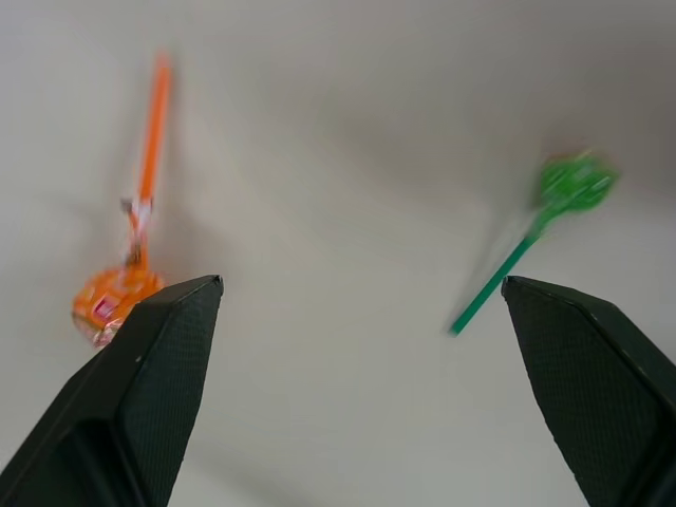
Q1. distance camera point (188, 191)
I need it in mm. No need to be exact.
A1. approx. 150 mm

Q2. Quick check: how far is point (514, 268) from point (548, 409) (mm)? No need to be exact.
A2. approx. 100 mm

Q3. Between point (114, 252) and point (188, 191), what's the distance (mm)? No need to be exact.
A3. approx. 34 mm

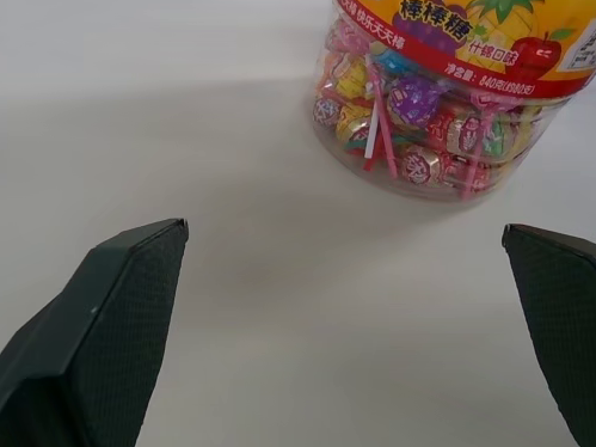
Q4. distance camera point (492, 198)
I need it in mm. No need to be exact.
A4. approx. 264 mm

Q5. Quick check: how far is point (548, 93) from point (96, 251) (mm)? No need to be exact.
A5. approx. 183 mm

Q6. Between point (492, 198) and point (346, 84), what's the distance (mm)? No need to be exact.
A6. approx. 107 mm

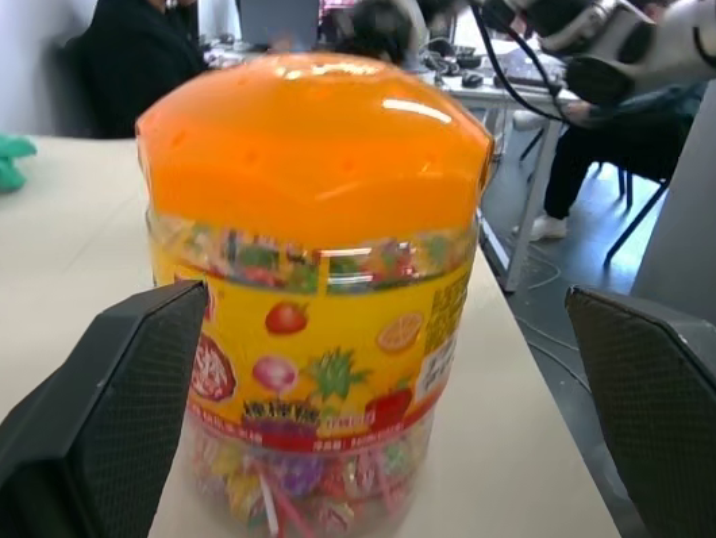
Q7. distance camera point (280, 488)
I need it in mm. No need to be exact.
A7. approx. 224 mm

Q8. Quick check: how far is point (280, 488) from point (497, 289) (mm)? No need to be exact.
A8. approx. 319 mm

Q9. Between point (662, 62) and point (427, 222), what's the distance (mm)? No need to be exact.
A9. approx. 353 mm

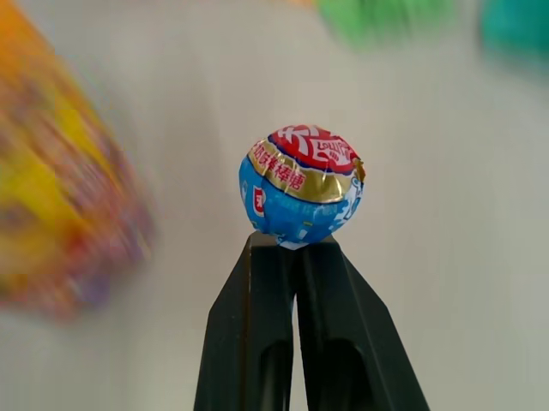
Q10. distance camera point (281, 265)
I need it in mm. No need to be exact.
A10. approx. 73 mm

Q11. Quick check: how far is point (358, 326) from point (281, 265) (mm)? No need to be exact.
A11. approx. 20 mm

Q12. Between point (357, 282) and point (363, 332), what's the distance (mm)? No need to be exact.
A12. approx. 12 mm

